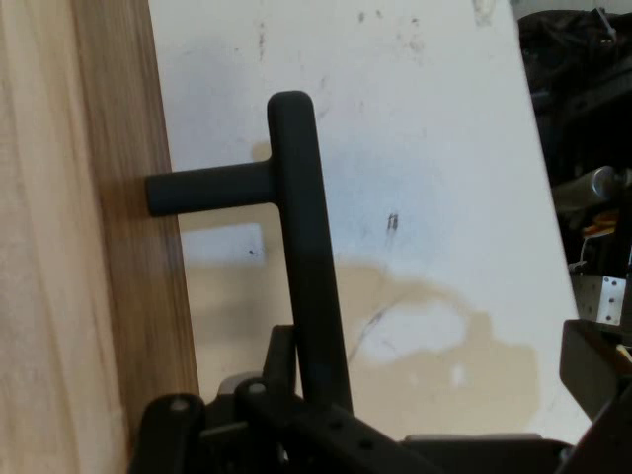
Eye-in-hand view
**Question:** If I'm looking through this camera, how far away is point (415, 391) (millimetres)?
**Answer:** 259

**Question:** Give the pixel coordinates of a handle. Not visible? Then just say n/a.
**Answer:** (301, 248)

**Question:** Measure the straight-line distance from point (460, 318) to point (351, 138). Answer in millimetres.
**Answer:** 92

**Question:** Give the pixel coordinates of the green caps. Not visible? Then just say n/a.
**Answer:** n/a

